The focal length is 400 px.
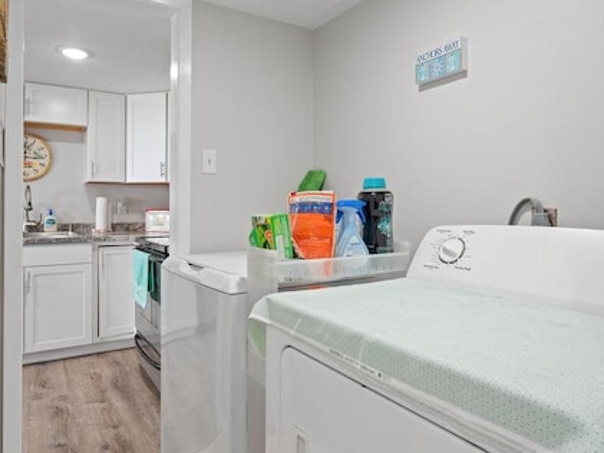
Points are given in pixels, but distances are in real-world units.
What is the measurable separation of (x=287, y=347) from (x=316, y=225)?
461mm

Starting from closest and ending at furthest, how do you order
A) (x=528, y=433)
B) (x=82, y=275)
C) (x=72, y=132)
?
1. (x=528, y=433)
2. (x=82, y=275)
3. (x=72, y=132)

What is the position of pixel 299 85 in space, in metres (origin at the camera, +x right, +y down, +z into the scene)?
(-0.02, -0.77, 2.17)

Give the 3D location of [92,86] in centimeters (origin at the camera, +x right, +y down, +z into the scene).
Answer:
(-188, -125, 340)

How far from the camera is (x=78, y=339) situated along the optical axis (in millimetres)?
3107

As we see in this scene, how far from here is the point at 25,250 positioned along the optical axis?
2.85 metres

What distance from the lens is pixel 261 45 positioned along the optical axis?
6.68ft

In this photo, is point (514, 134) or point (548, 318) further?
point (514, 134)

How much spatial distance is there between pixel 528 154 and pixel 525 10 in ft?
1.47

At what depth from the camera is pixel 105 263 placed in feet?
10.6

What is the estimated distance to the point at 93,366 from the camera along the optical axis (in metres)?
3.01

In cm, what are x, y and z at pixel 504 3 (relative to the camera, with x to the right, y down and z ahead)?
(65, -73, 134)

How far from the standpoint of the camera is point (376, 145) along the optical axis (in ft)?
6.03

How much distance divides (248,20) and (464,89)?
1138 mm

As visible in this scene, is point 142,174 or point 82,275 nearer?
point 82,275

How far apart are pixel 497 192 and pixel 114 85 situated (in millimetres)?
3247

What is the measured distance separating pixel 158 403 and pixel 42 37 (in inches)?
94.8

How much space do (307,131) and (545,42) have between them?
119cm

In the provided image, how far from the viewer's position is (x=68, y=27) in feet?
7.32

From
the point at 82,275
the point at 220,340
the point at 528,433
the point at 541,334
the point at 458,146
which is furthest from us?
the point at 82,275

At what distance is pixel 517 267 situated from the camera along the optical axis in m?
1.07

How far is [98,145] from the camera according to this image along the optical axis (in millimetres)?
3580
